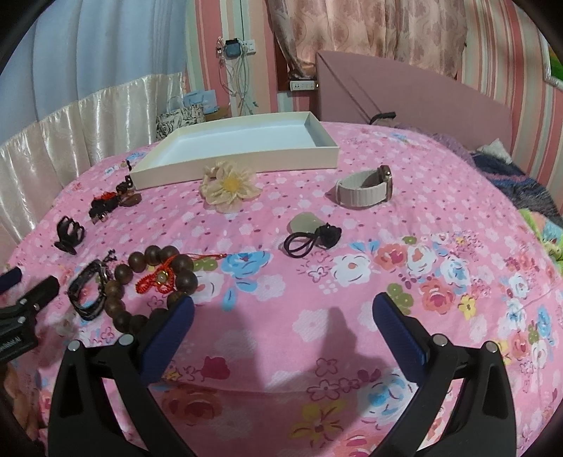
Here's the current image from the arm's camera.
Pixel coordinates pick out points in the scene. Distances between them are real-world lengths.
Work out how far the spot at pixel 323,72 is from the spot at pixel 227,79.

About 56.6 cm, straight-line.

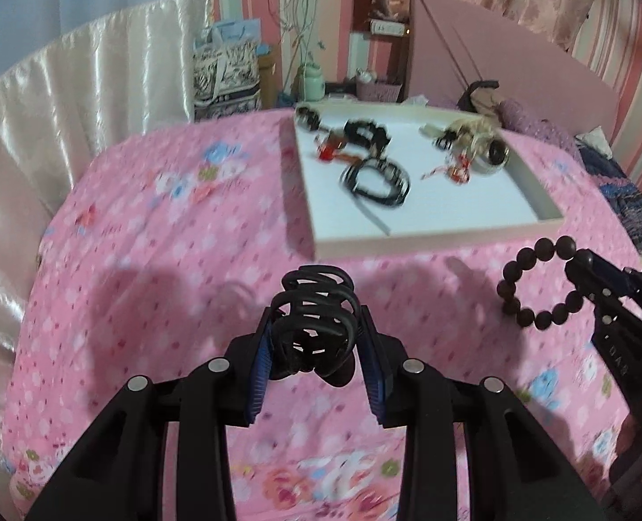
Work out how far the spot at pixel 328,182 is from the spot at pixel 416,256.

About 12.6 cm, straight-line.

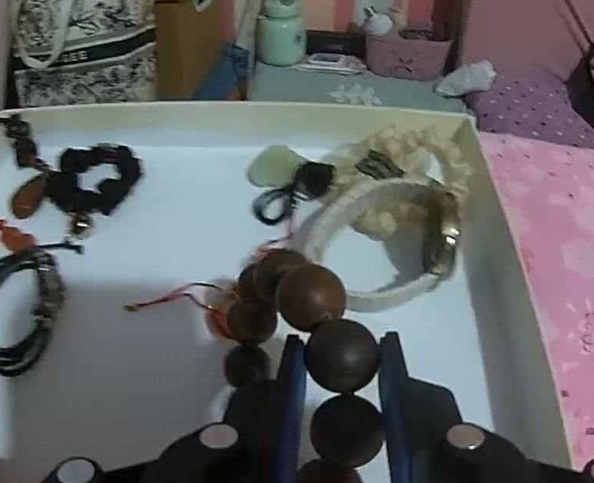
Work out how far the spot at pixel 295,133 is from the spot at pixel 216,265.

About 10.5 cm, straight-line.

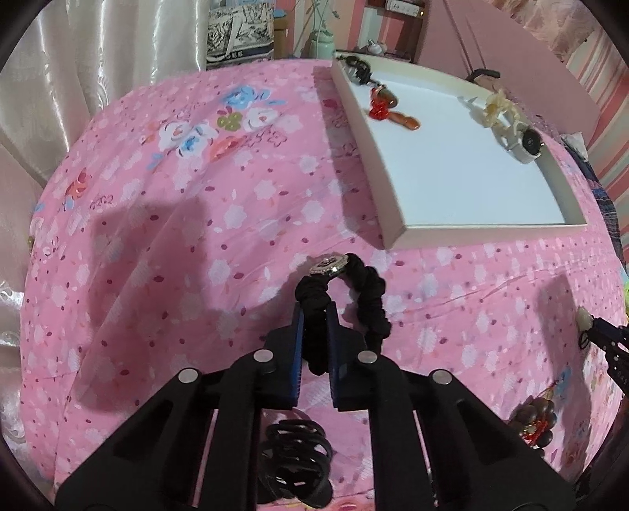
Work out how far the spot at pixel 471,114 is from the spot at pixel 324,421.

About 38.7 cm, straight-line.

